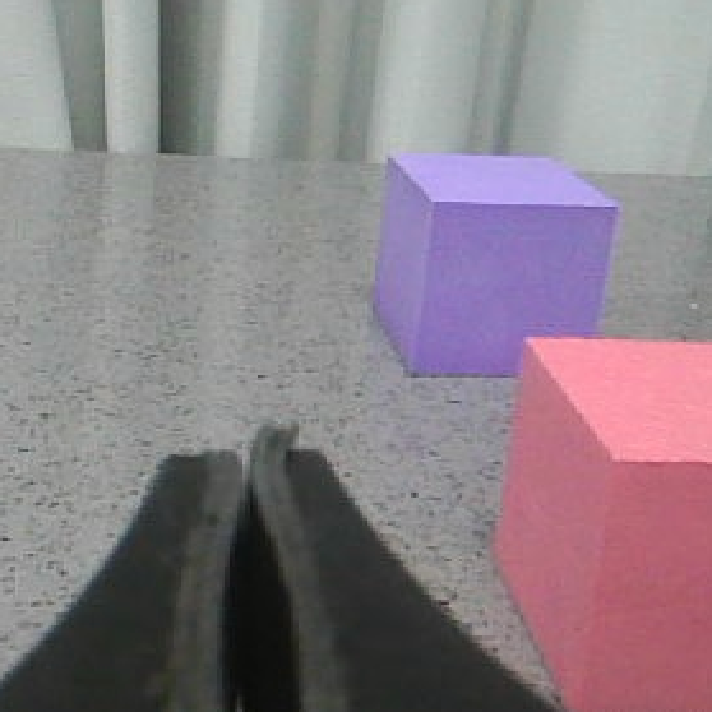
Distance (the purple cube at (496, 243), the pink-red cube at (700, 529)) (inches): 6.4
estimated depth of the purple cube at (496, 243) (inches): 15.4
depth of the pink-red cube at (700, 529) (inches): 9.4
